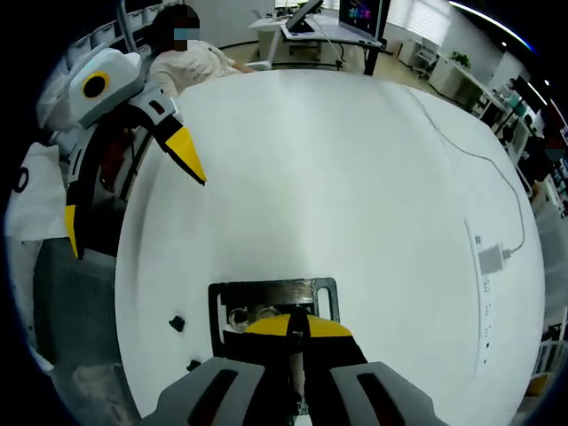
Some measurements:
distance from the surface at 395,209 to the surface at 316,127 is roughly 7 inches
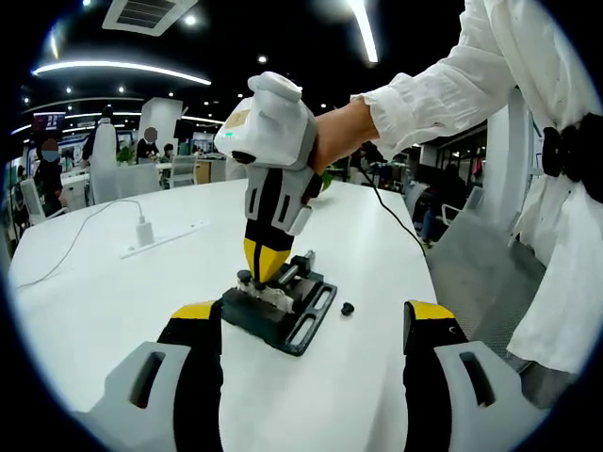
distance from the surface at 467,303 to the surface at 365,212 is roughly 27 inches
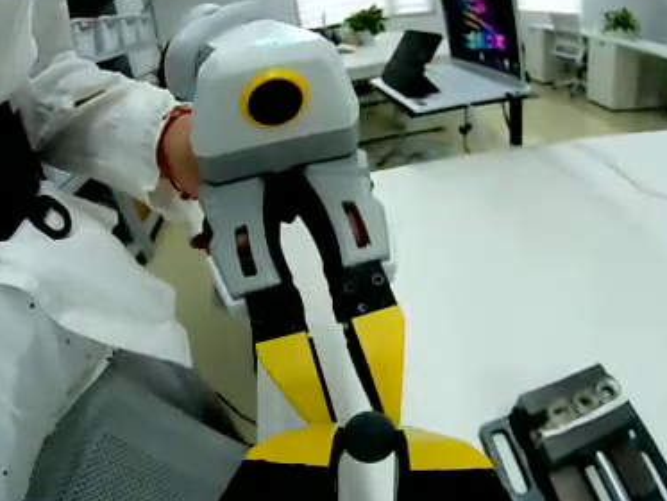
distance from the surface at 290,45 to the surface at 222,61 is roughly 1 inch
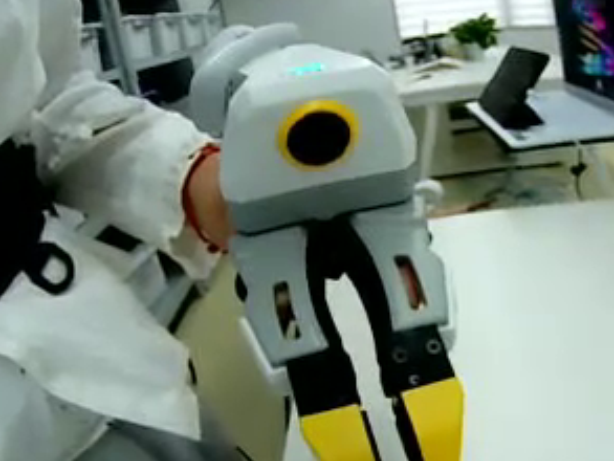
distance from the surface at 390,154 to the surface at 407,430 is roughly 4 inches
